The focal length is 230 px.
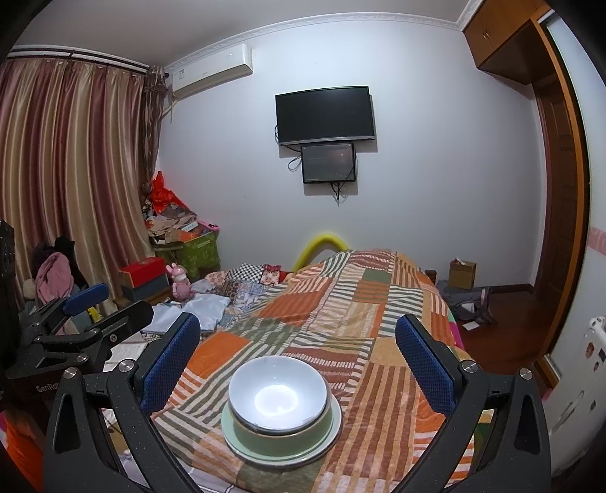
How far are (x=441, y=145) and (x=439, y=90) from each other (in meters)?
0.484

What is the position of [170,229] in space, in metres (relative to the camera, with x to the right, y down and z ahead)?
(-1.034, -0.186, 1.732)

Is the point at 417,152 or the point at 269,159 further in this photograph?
the point at 269,159

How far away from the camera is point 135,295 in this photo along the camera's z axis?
3.464 feet

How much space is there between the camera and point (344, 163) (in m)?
1.588

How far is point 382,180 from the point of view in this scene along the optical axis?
1619mm

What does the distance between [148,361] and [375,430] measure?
36.2 cm

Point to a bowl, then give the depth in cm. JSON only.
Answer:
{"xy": [278, 394], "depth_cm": 33.8}

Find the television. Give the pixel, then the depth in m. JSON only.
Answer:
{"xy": [325, 113], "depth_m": 1.517}

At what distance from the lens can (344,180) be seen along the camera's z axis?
163.1 cm

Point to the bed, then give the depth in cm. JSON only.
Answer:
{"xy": [341, 303], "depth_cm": 73.7}

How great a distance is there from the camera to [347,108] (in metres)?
1.465

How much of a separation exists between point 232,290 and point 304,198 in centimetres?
93.3

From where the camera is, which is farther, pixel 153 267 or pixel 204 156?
pixel 204 156

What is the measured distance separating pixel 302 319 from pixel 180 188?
6.585ft

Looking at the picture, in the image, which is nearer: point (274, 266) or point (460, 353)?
point (460, 353)

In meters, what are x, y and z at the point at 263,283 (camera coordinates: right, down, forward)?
(-0.182, 0.176, 1.306)

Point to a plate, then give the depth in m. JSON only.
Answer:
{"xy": [333, 428], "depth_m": 0.277}

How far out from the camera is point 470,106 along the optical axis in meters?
1.216

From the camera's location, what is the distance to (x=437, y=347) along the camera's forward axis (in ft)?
0.263

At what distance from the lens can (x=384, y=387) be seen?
371 mm
